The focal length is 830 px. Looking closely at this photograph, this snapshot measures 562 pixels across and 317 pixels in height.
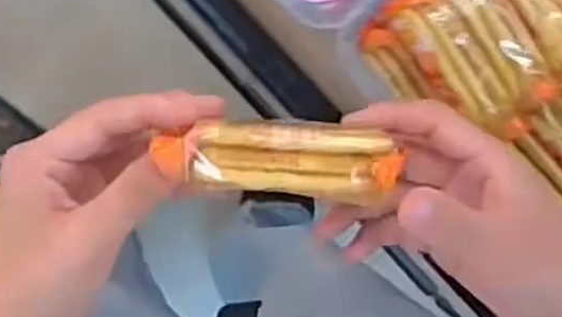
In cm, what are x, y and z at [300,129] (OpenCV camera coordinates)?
(0.8, -1.1, 31.7)

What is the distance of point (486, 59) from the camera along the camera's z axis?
437 millimetres

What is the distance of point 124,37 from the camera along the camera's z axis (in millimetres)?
1168

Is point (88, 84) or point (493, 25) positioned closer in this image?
point (493, 25)

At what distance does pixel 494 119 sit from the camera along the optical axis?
0.443 metres

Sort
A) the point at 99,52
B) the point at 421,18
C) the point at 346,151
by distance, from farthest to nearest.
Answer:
the point at 99,52, the point at 421,18, the point at 346,151

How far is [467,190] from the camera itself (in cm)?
34.9

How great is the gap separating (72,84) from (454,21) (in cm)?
86.4

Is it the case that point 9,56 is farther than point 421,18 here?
Yes

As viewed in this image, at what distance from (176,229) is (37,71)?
311mm

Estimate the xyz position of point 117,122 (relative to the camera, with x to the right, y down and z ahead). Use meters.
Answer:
(-0.063, -0.014, 0.320)

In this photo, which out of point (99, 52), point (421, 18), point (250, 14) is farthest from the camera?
point (99, 52)

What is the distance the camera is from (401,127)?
348mm

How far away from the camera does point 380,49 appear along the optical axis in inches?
18.42

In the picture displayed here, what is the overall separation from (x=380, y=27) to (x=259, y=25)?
11.4 cm

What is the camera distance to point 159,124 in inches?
12.71

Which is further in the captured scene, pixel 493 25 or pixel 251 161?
pixel 493 25

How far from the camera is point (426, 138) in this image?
350 millimetres

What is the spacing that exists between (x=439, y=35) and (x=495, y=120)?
0.184ft

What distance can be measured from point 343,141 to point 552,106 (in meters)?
0.215

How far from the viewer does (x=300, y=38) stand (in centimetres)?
53.2

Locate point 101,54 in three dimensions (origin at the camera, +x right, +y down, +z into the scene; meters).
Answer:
(-0.257, -0.149, 1.180)

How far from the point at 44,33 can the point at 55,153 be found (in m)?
0.916
